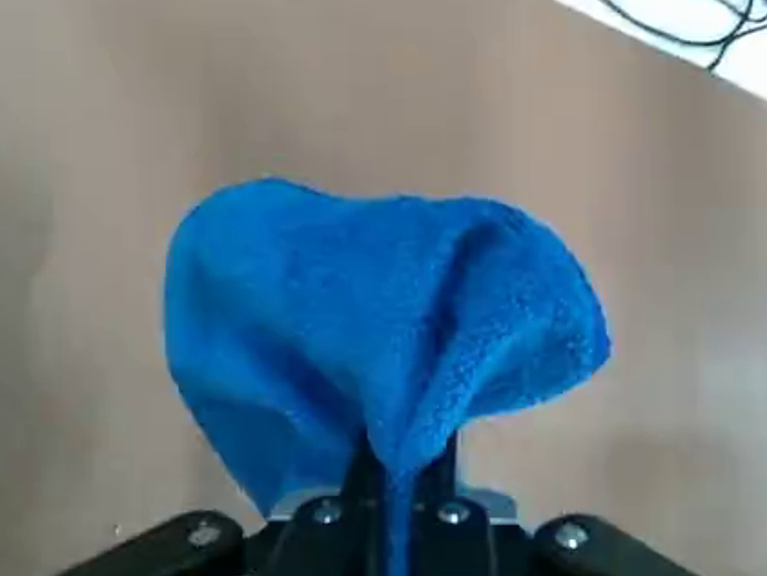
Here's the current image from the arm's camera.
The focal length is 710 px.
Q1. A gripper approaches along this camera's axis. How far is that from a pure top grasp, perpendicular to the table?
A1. Roughly 32 degrees.

